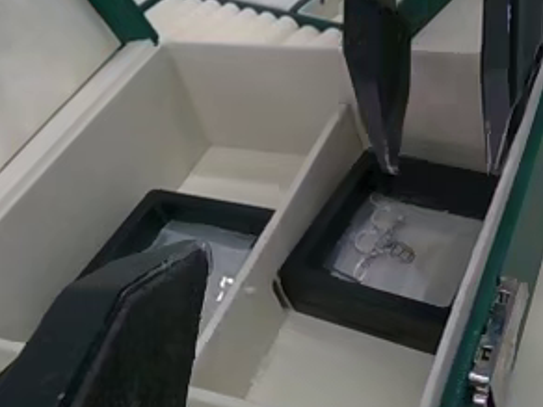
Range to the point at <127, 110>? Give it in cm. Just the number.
30.3
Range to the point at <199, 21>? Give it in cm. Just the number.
41.4
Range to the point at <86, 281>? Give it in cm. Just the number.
8.1
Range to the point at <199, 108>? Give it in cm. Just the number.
33.2
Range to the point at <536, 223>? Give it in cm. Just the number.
22.7
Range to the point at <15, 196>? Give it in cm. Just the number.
26.7
